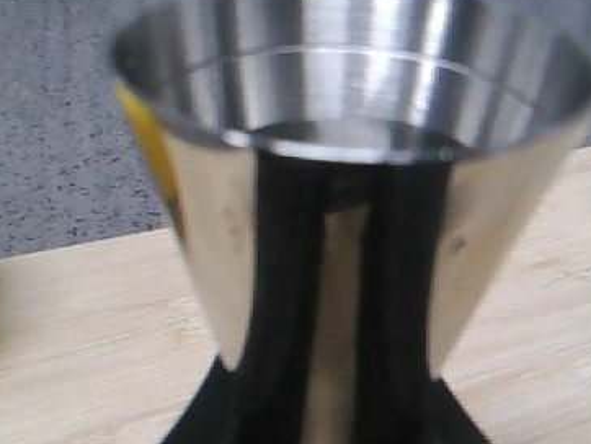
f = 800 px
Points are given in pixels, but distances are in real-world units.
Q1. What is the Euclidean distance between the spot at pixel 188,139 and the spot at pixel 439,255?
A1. 2.3 cm

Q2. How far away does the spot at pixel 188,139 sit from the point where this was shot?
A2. 6.4 cm

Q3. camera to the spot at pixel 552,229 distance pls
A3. 26.8 cm

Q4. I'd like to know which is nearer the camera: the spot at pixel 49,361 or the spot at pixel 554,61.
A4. the spot at pixel 554,61

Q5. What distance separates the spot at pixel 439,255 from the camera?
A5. 6.6 cm

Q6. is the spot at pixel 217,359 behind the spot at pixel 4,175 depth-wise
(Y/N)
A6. N

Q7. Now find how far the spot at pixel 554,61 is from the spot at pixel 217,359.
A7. 5.3 cm

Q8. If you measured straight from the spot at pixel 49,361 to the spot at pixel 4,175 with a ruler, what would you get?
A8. 13.9 cm

